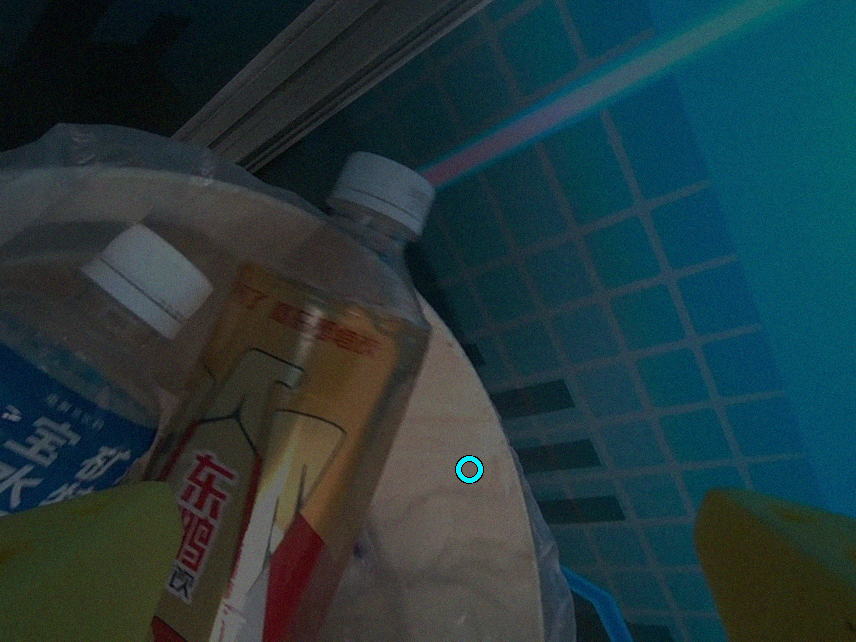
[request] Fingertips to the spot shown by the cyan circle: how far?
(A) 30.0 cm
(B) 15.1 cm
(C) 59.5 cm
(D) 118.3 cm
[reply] (B) 15.1 cm
